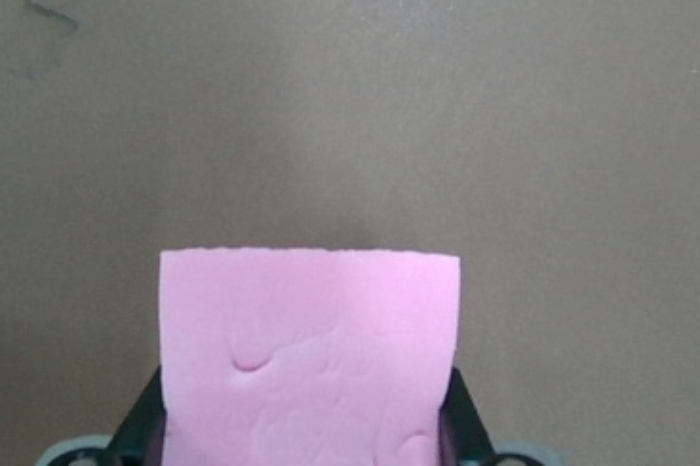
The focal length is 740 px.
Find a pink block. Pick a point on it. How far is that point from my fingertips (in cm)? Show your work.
Where the fingertips would meet: pixel (309, 429), depth ≈ 16.4 cm
Pink block: pixel (305, 360), depth ≈ 13.7 cm
Ahead = object depth - fingertip depth = 13.7 - 16.4 = -2.7 cm
Right of the fingertips ≈ 0.1 cm
Down from the fingertips ≈ -2.3 cm
Straight-line distance = sqrt(ahead^2 + right^2 + down^2) = sqrt((-2.7)^2 + 0.1^2 + (-2.3)^2) = 3.5 cm
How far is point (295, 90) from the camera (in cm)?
23.1
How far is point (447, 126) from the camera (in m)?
0.23
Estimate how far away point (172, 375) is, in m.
0.14
